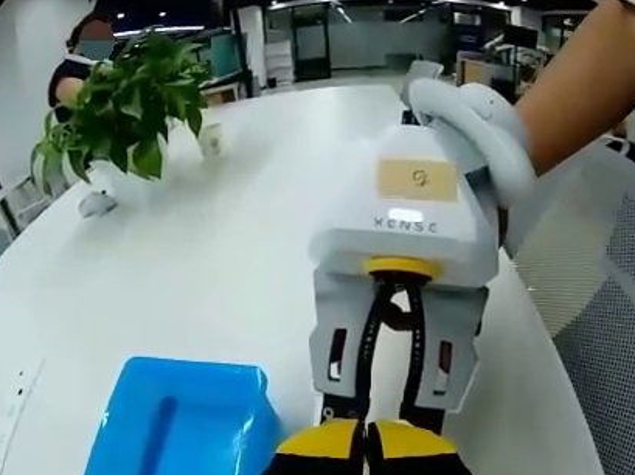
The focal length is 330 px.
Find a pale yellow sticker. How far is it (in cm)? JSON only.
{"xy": [407, 179], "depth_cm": 9.9}
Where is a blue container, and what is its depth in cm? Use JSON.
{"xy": [190, 433], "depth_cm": 20.6}
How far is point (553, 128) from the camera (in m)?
0.18
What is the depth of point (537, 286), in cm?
36.3
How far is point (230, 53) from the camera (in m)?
1.33
